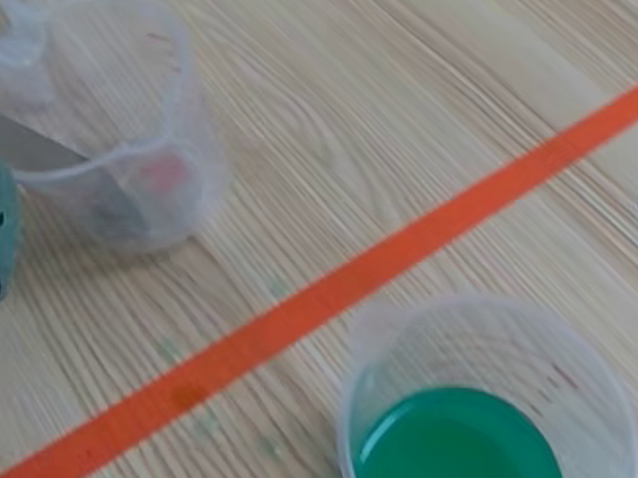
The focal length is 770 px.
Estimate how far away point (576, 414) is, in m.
0.269
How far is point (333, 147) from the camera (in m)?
0.406
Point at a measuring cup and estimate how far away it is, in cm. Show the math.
Position in the image: (91, 71)
Endpoints: (57, 7), (133, 249)
Apparent size = √((133 - 57)² + (249 - 7)²) = 254 px
Real size ≈ 11.1 cm
Depth = focal length · real size / apparent size = 770 · 11.1 / 254 = 33.6 cm
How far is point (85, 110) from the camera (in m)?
0.379
